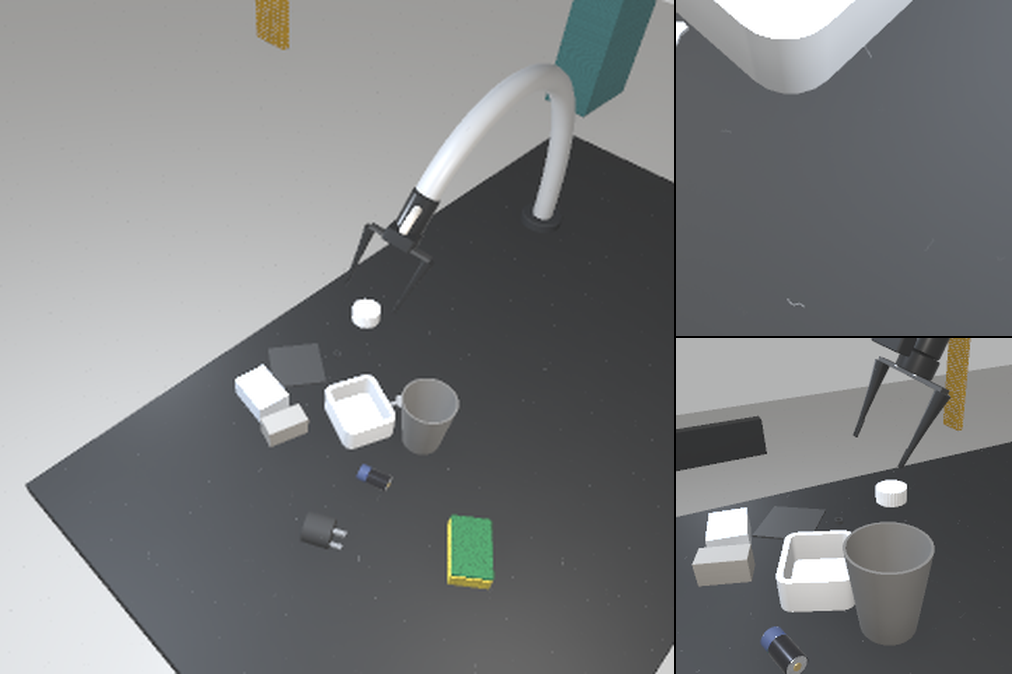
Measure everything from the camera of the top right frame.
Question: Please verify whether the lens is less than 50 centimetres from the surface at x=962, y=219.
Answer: Yes.

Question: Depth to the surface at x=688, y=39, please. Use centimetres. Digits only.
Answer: 27.8

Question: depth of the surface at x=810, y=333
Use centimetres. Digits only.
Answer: 25.5

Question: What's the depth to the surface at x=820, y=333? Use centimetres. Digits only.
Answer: 25.5

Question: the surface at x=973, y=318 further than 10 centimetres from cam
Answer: Yes.

